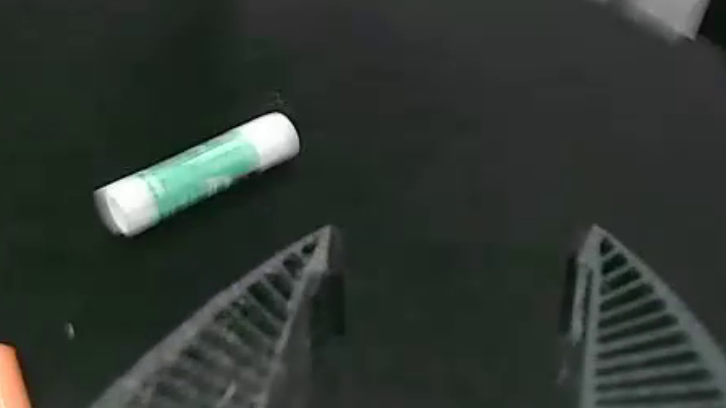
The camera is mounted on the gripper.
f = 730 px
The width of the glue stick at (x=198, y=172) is 20 mm.
